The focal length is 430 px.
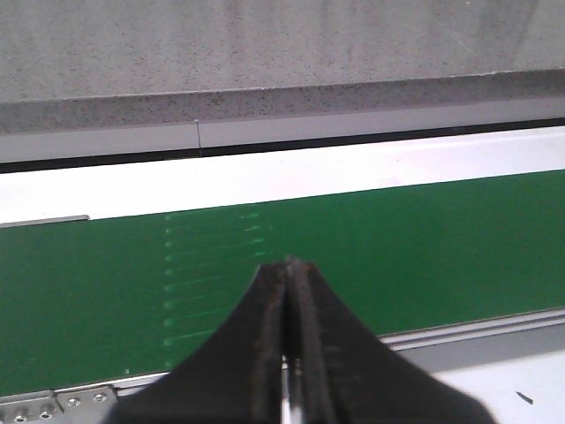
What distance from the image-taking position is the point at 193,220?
383 mm

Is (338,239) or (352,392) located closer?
(352,392)

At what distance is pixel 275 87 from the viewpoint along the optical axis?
0.511 meters

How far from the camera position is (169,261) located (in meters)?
0.348

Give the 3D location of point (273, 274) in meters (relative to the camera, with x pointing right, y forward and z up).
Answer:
(-0.003, 0.108, -0.021)

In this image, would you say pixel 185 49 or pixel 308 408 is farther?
pixel 185 49

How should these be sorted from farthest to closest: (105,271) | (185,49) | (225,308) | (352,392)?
(185,49) > (105,271) > (225,308) > (352,392)

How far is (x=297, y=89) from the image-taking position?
1.691 ft

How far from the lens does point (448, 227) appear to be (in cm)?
38.4

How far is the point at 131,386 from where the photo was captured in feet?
0.913

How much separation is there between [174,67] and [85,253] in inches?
10.97

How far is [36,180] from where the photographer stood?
517 mm

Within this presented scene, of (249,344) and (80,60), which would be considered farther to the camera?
(80,60)

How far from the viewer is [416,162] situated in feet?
1.855

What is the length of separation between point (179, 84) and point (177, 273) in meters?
0.256

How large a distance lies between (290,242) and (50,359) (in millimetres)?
190

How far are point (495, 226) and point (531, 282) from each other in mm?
61

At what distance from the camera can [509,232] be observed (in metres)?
0.381

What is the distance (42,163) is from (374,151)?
16.60 inches

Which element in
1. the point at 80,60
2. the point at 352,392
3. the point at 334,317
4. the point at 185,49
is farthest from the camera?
the point at 185,49

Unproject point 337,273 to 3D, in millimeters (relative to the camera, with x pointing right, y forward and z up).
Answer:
(43, 344, -64)

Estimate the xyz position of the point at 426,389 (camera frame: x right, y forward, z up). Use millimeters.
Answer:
(21, 64, -29)

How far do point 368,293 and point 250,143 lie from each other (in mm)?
303
